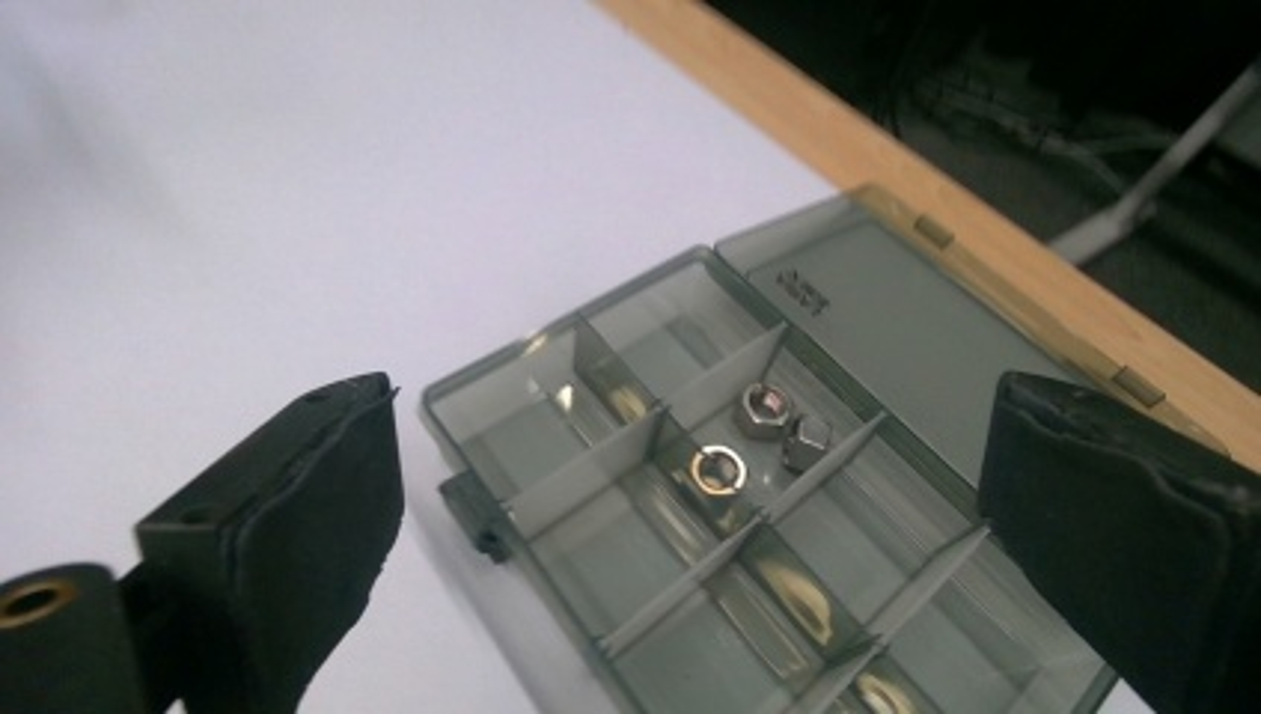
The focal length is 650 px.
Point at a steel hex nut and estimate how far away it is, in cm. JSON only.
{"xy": [762, 409], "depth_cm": 26.9}
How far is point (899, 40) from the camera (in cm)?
143.8
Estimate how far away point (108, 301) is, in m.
0.265
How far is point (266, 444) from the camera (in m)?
0.071
